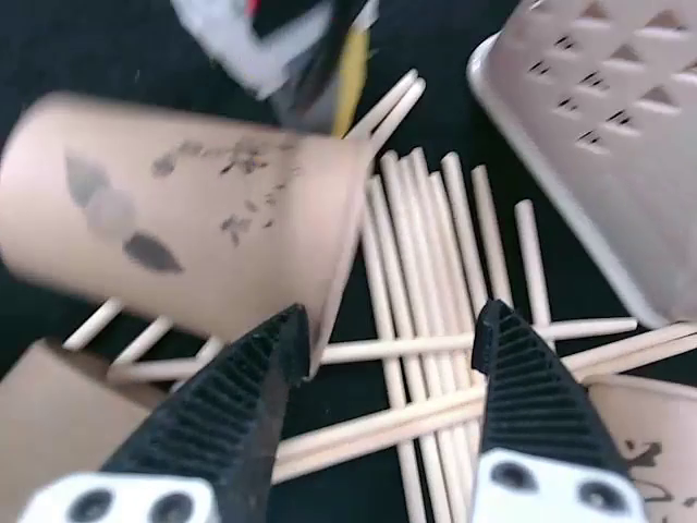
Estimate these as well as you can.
Operator: Camera distance of point 59,499? Use cm. Roughly is fine.
Robot: 7 centimeters
Operator: Let me check the distance from point 573,360 to point 403,205. Use cm. Roughly is fine.
Robot: 9 centimeters
Operator: What is the distance between point 626,302 and point 59,499, measured point to point? Use cm. Roughly is fine.
Robot: 20 centimeters
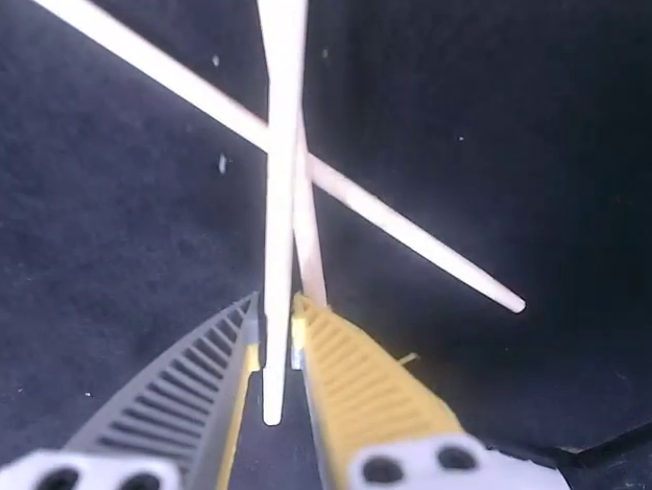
Operator: Camera distance of the crossing chopstick near 411,240? Use cm. Roughly is fine.
Robot: 13 centimeters
Operator: Let me check the distance from the crossing chopstick near 411,240 to point 309,252. Use cm. Roughly is fine.
Robot: 3 centimeters
Operator: What is the distance between point 233,270 and point 65,248, measured point to point? Use cm. Roughly is fine.
Robot: 5 centimeters
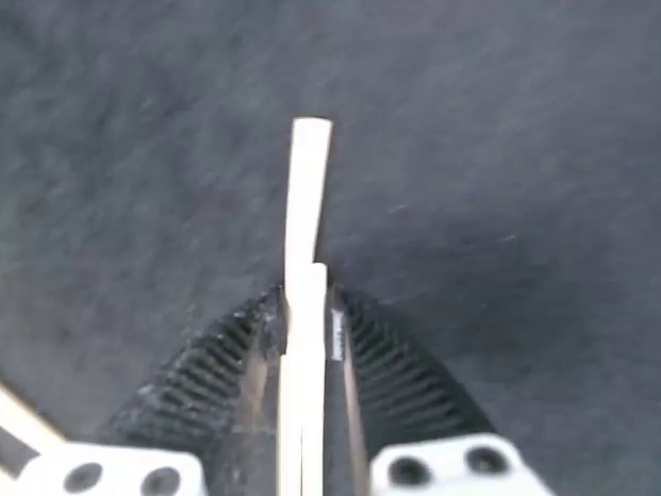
Operator: Camera distance of the held chopstick near 308,172? Use cm. Roughly is fine.
Robot: 11 centimeters
Operator: Let me check the distance from the held chopstick near 308,172 to point 432,229. Use cm. Roughly is fine.
Robot: 3 centimeters
Operator: What is the distance between point 466,96 and point 642,168, measured point to point? Use cm. Roughly is fine.
Robot: 4 centimeters
